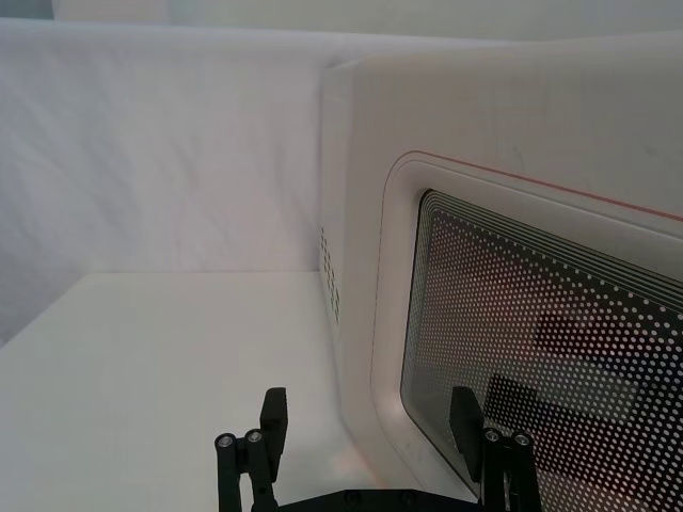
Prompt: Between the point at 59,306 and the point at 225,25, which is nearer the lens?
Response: the point at 59,306

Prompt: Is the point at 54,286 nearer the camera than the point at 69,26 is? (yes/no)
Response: no

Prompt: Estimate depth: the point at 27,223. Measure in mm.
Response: 525 millimeters

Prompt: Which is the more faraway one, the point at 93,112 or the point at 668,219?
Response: the point at 93,112

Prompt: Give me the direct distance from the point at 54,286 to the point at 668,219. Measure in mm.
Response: 660 millimeters

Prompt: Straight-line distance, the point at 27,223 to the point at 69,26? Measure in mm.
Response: 244 millimeters

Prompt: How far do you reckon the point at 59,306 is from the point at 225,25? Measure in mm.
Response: 403 millimeters

